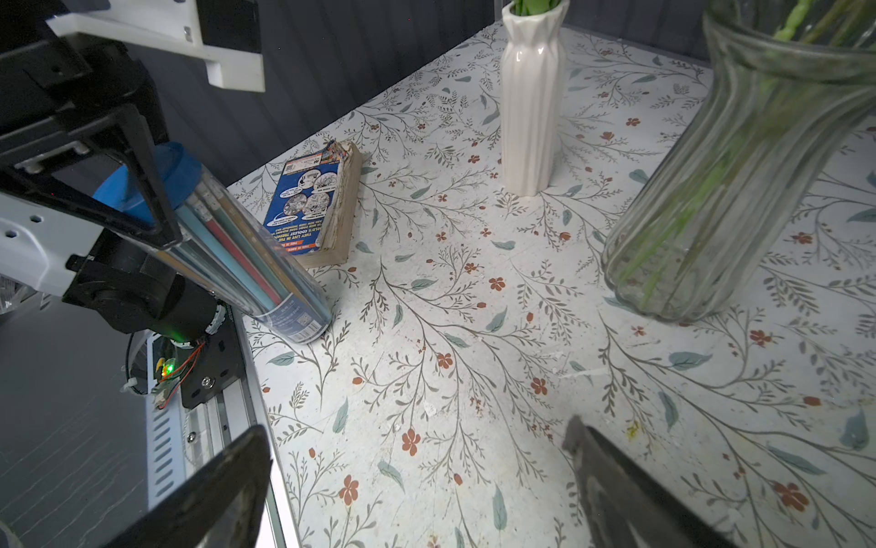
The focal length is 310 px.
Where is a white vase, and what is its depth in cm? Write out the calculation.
Location: (534, 58)
Endpoints: (501, 96), (561, 98)
Size in the image = sqrt((561 - 501)^2 + (98 - 96)^2) = 60 px
Physical size: about 5.6 cm
Distance from the camera = focal length * physical size / size in the image = 310 * 5.6 / 60 = 28.9 cm
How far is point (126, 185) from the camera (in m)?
0.186
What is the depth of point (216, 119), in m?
0.528
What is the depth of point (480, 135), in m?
0.471
